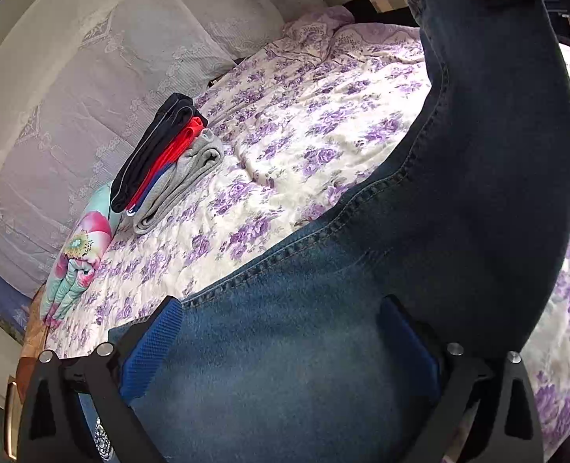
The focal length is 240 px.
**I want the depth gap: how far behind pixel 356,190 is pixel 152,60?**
40.4 centimeters.

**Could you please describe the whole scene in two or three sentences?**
A gripper with two dark jaws and blue pads is at a pair of dark blue jeans, which extend from the bottom of the view up to the upper right. Behind them is a white bed cover with purple flowers, holding a stack of folded clothes and a bundle of colourful floral fabric. A pale wall or curtain is visible in the background.

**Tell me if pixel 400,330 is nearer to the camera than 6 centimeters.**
No.

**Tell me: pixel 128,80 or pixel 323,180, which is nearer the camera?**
Pixel 323,180.

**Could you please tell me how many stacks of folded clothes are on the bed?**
There is one stack of folded clothes on the bed.

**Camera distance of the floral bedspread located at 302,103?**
39.5 centimeters.

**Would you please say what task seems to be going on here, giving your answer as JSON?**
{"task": "handling or folding laundry on a bed"}

